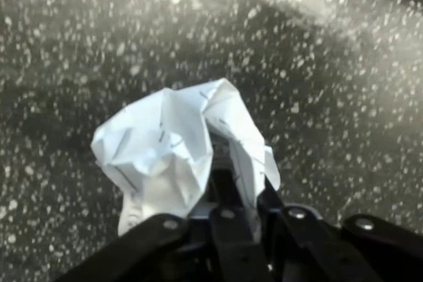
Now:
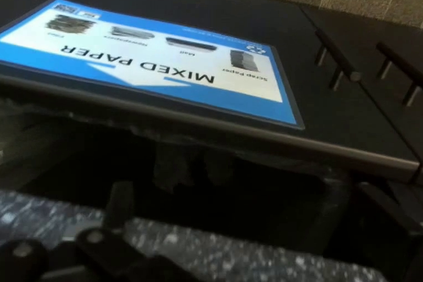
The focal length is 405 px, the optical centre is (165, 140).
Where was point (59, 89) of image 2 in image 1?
out of view
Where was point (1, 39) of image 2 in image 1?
out of view
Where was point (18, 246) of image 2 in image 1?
on the gripper
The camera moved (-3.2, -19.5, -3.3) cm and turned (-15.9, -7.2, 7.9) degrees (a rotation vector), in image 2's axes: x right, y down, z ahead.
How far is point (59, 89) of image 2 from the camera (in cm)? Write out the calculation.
Same point in image 1: out of view, so can't triangulate
Depth ≈ 32.1 cm
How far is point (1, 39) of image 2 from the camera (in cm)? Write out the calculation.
Same point in image 1: out of view, so can't triangulate
Depth ≈ 38.0 cm
